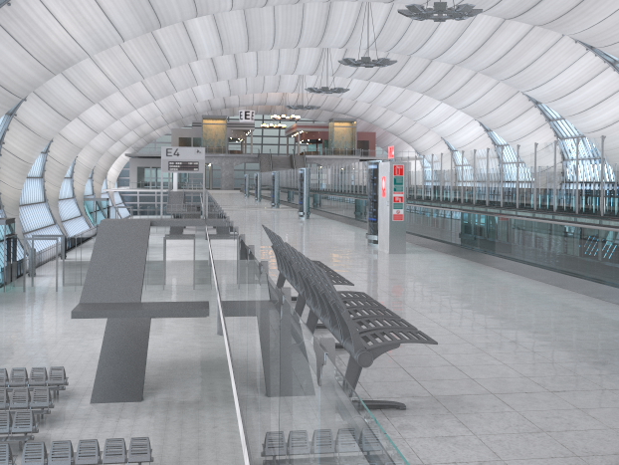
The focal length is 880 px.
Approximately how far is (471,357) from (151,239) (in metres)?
45.6

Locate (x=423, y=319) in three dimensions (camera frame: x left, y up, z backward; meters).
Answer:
(-1.19, -0.90, -9.20)

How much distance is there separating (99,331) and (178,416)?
14603 millimetres

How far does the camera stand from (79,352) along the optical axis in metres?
33.3

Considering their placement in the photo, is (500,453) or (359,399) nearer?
(359,399)

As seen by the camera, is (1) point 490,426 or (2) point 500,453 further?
(1) point 490,426

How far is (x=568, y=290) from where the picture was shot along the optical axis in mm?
11638

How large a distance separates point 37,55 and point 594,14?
1181 inches

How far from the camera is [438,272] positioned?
13893 mm

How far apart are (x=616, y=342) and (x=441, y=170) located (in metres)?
16.1

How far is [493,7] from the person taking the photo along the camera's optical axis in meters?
49.9

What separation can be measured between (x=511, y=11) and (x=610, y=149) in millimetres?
38687

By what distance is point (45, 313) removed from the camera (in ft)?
141

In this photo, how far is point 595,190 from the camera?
568 inches

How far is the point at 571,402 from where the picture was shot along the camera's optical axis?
574 centimetres

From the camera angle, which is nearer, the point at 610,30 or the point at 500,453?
the point at 500,453

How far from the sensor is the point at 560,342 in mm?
7897

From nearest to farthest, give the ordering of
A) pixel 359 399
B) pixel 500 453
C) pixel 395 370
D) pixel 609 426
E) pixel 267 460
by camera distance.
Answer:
pixel 359 399 < pixel 267 460 < pixel 500 453 < pixel 609 426 < pixel 395 370

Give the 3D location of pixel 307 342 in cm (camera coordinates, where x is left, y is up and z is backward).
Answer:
(0, -28, -227)

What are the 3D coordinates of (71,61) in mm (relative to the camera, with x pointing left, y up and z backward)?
(12599, 9084, -47099)

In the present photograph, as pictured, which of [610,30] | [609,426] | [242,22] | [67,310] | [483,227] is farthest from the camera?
[242,22]

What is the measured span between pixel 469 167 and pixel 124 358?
13048 mm

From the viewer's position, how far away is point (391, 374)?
6.58m
